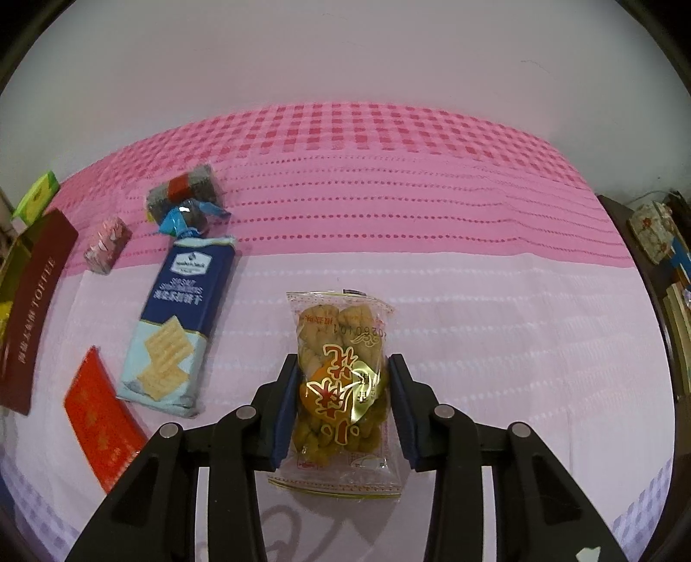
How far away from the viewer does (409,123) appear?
0.896 ft

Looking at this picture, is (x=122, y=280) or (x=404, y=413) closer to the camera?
(x=404, y=413)

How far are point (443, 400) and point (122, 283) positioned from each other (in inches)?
9.56

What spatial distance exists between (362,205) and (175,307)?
148 millimetres

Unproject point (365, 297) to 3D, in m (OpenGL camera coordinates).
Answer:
(0.010, -0.002, -0.129)

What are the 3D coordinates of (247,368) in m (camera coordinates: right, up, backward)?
(-0.052, -0.040, -0.132)

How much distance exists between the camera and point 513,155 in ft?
0.838

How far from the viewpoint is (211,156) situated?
24.2 cm

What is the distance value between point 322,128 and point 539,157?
30.4 cm

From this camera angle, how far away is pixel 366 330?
0.379 feet

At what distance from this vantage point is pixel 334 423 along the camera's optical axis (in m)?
0.093

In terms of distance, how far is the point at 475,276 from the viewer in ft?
0.530

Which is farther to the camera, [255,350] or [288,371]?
[255,350]

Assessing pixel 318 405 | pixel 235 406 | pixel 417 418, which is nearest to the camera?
pixel 417 418

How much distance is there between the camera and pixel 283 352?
138mm

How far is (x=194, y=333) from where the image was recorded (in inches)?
4.93

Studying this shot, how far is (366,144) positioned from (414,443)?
10.37 inches

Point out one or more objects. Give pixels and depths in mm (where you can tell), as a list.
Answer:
- blue-wrapped candy [190, 218]: 160 mm
- red sachet [102, 419]
- blue cracker pack [179, 320]: 128 mm
- pink candy [106, 244]
- grey-red snack [184, 190]: 163 mm
